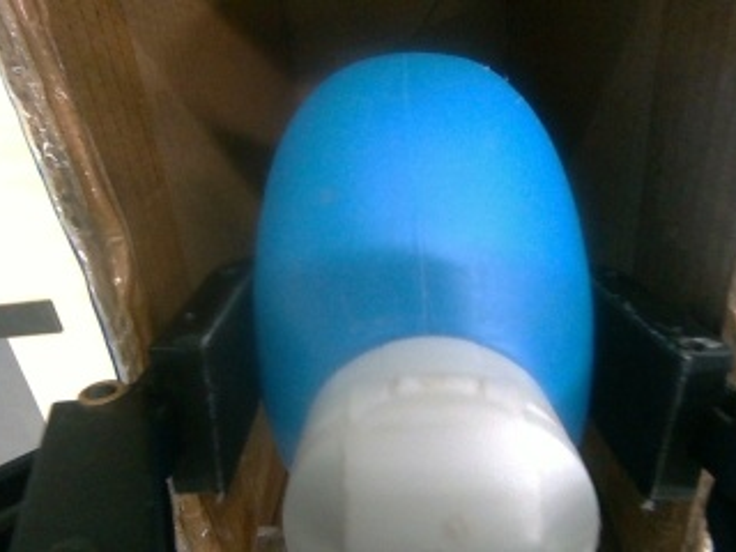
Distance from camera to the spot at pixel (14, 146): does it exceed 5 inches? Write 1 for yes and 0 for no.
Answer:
1
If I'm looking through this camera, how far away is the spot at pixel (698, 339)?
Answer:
around 2.6 inches
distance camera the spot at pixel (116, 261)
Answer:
around 3.0 inches
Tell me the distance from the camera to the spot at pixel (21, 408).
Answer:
around 42.0 inches
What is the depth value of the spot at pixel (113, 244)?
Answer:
around 3.0 inches
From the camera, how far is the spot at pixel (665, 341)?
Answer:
around 2.6 inches
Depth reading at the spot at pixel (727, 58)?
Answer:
around 2.6 inches
